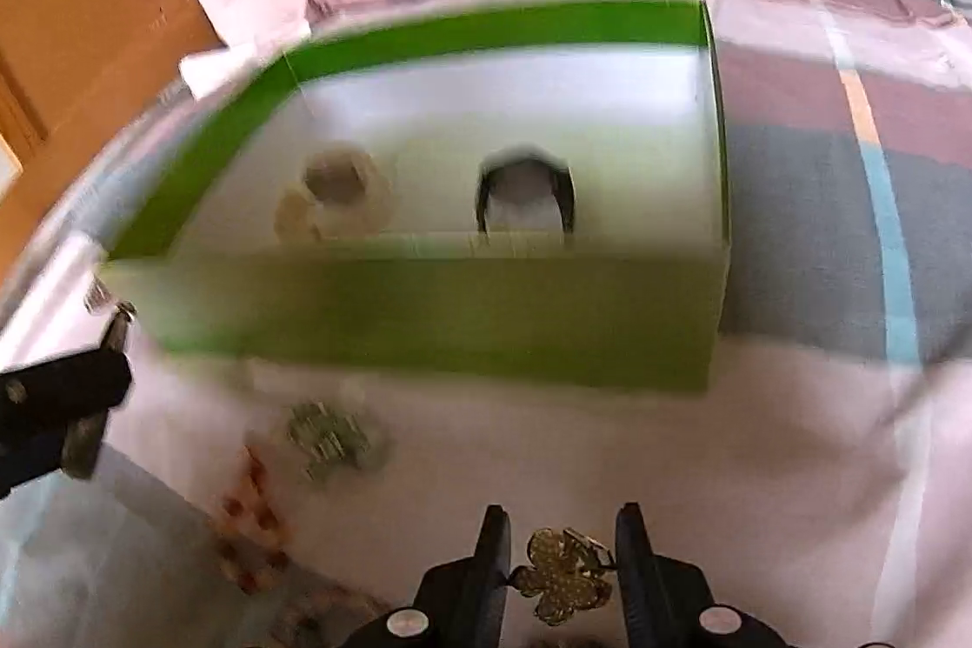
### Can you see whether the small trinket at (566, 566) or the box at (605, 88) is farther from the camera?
box

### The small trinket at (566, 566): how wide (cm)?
2.1

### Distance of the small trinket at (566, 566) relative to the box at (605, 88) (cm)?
27.1

